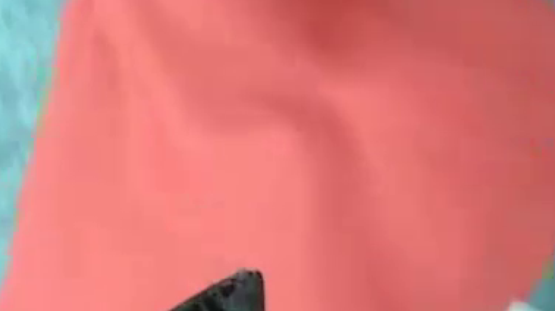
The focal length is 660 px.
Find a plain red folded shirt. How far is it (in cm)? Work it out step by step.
Pixel: (312, 169)
Opposite edges: (57, 47), (511, 303)
Apparent size = √((511 - 57)² + (303 - 47)²) = 521 px
Actual size ≈ 16.3 cm
Depth = focal length × actual size / apparent size = 660 × 16.3 / 521 = 20.6 cm
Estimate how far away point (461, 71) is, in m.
0.191
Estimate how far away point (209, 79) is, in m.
0.200
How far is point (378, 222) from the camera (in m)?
0.207
